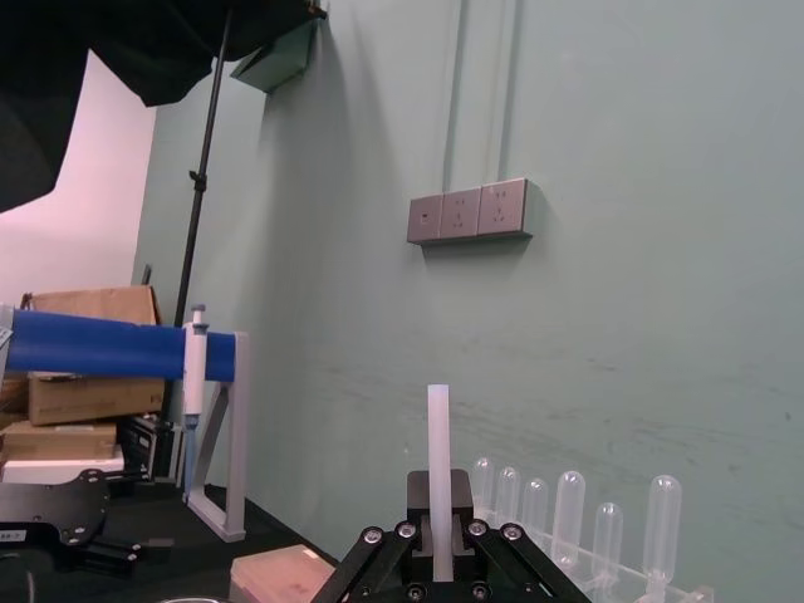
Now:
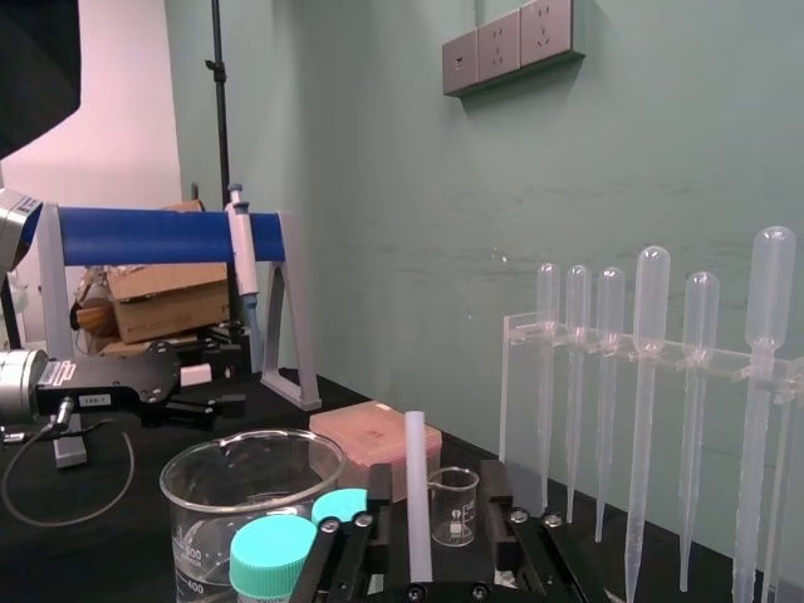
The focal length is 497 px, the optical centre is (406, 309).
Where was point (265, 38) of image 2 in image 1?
[249, 152]
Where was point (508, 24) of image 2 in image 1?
[470, 197]
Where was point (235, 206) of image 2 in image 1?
[195, 326]
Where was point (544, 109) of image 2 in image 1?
[494, 273]
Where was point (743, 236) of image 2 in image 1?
[656, 418]
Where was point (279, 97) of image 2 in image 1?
[252, 206]
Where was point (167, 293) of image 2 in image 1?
[95, 375]
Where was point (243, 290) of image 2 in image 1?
[186, 410]
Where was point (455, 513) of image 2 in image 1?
out of view
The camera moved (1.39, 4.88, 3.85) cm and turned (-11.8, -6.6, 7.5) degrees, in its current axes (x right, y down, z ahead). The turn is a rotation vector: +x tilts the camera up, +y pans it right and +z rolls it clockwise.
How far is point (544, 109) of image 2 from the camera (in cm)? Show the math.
In image 1: (494, 273)
Lens distortion: small
Without the rotation = (494, 273) rotated by (11.8, 6.6, -7.5) degrees = (547, 149)
Shift in y = 149 - 109 = 40 px
Pixels from centre = 149 - 309 = -160 px
Depth = (focal length * move down - pixels from centre * move ahead) / shift = (497 * 4.88 - (-160) * 3.85) / 40 = (2425.36 - (-616)) / 40 = 3041.36 / 40 = 76.0 cm
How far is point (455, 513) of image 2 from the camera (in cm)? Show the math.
In image 1: out of view, so can't triangulate
Depth ~ 37.8 cm
